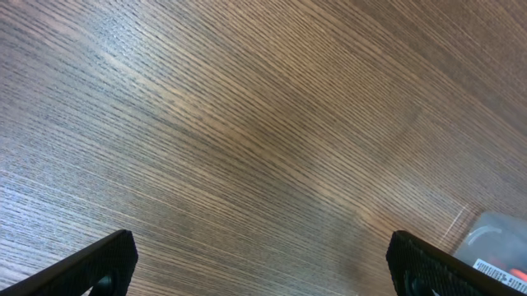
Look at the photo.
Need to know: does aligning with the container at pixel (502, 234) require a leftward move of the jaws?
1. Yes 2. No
2
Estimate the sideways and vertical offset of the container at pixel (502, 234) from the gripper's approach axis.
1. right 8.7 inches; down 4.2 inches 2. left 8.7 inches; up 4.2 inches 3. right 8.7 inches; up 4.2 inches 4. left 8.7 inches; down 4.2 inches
1
